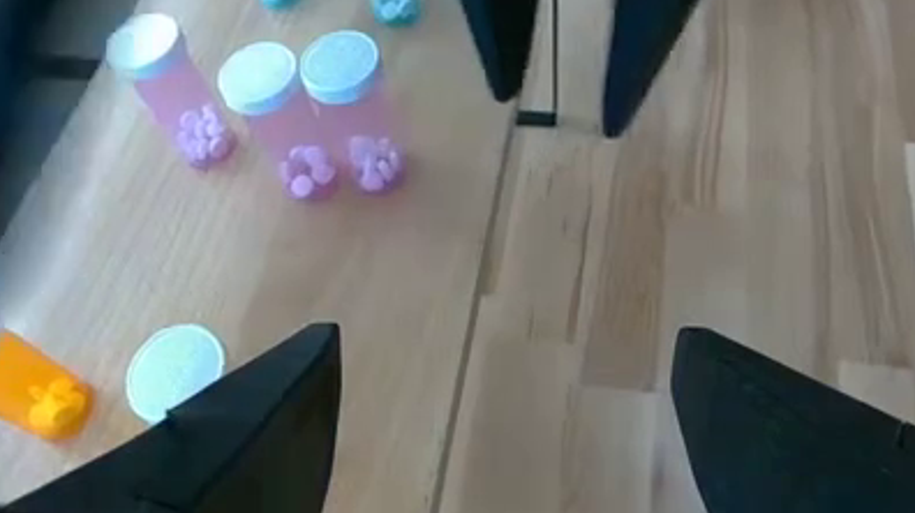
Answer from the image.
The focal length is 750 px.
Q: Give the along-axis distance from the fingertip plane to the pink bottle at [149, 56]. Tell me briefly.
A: Roughly 0.169 m ahead of the tips.
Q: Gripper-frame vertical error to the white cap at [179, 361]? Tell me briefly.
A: It's 0.041 m down.
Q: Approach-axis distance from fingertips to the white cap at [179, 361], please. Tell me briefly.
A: Looks like 0.072 m.
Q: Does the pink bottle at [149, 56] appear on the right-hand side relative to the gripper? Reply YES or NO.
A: NO.
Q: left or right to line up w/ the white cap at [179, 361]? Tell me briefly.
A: Left, as far as I can tell.
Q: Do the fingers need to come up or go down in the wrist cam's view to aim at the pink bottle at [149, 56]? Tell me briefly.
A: Up, in the camera frame.
